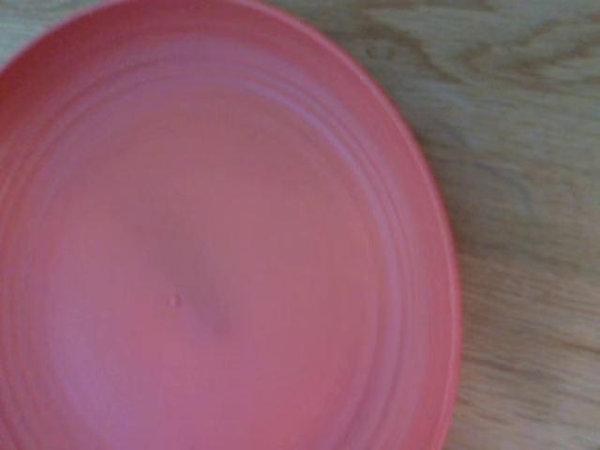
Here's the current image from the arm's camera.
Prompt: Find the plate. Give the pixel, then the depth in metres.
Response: (x=207, y=253), 0.224 m

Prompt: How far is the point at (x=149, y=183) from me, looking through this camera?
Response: 0.232 m

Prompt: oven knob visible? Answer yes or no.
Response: no

